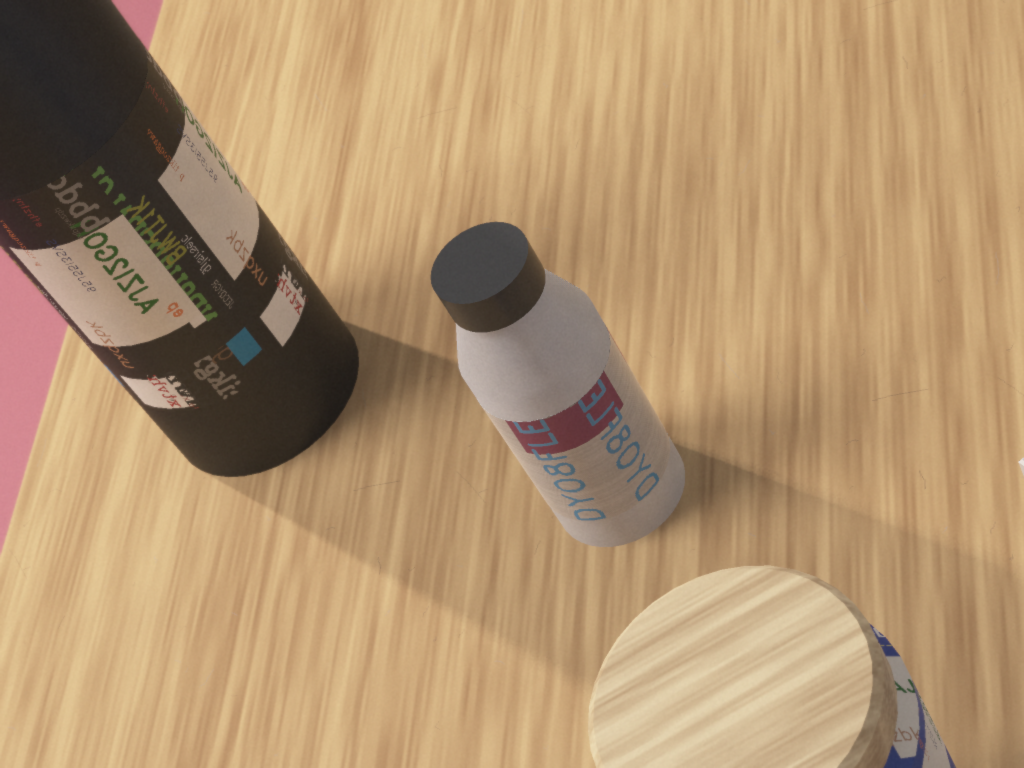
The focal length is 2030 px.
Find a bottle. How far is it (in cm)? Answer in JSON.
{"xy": [557, 388], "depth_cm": 58.0}
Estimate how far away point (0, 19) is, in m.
0.583
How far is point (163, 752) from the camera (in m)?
0.659
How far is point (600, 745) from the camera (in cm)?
43.8
